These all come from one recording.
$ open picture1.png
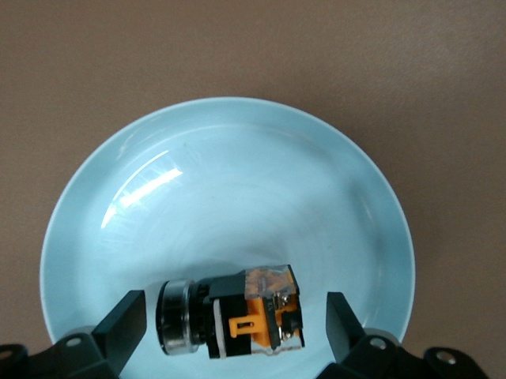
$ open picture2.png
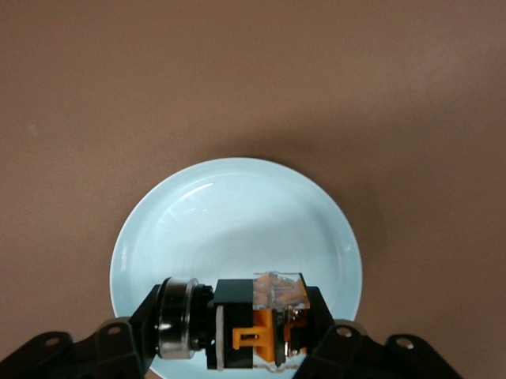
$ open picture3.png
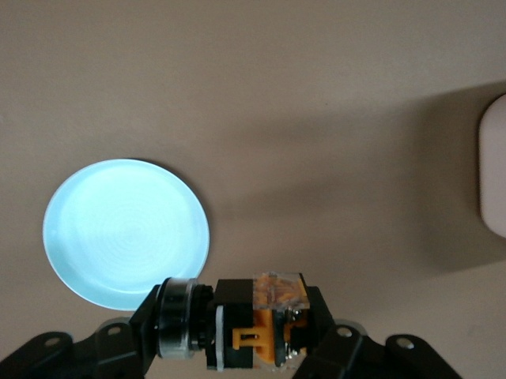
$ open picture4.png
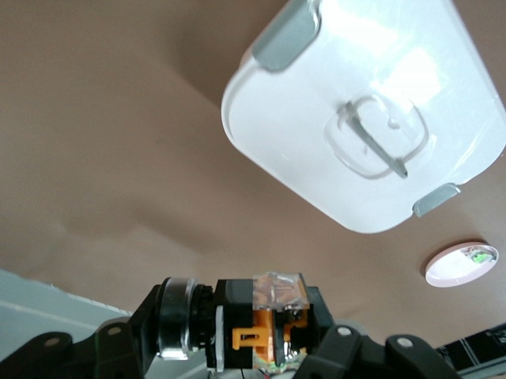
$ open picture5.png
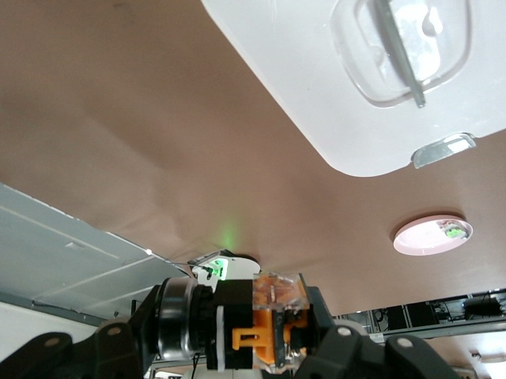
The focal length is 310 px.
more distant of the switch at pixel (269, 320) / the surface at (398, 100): surface at (398, 100)
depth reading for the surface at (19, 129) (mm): 532
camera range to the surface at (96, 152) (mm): 574
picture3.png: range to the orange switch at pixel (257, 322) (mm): 122
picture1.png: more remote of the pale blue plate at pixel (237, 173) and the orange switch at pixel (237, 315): pale blue plate
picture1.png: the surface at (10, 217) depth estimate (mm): 162
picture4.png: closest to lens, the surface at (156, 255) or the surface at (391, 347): surface at (391, 347)
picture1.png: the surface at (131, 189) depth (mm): 156
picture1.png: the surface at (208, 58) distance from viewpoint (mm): 158
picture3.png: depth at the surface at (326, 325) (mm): 119
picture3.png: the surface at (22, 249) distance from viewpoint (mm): 359
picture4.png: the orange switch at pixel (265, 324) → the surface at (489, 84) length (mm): 359
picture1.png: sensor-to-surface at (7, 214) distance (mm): 162
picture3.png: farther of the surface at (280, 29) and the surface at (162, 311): surface at (280, 29)
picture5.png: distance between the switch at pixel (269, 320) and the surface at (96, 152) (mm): 561
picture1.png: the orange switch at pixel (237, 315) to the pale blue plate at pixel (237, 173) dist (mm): 68
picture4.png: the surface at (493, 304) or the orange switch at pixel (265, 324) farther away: surface at (493, 304)
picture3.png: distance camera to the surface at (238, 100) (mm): 360
